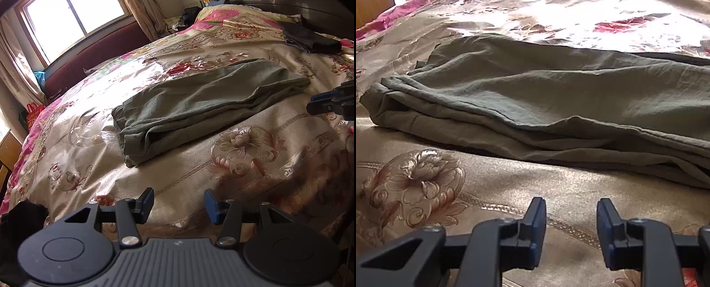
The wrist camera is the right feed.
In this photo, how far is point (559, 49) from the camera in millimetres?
350

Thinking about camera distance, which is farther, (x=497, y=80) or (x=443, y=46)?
(x=443, y=46)

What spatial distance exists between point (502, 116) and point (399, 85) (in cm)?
13.6

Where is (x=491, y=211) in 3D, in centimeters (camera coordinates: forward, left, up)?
(20.8, 2.7, -4.3)

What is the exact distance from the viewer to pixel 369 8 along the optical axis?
4.976 ft

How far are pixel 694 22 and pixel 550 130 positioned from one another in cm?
38.4

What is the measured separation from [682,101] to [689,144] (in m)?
0.066

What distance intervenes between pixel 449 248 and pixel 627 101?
0.227m

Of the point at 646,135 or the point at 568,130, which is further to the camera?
the point at 568,130

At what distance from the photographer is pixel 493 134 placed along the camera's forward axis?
268 millimetres

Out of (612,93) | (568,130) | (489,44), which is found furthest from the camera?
(489,44)

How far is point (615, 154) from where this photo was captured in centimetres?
22.5

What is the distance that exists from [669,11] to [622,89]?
0.367 meters

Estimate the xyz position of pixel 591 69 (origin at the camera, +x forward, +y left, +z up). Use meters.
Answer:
(0.322, -0.058, 0.074)

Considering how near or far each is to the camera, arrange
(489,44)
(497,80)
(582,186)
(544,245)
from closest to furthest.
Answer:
(544,245) → (582,186) → (497,80) → (489,44)

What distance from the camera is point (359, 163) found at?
0.929 feet

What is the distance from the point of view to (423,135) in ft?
0.964

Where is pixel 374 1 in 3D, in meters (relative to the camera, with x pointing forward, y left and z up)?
(1.535, 0.875, 0.745)

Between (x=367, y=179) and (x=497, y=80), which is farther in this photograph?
(x=497, y=80)

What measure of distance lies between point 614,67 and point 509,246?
0.839 feet

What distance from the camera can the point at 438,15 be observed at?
74.5 cm

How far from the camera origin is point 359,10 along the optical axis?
4.821 feet

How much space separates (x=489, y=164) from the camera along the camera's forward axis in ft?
0.786
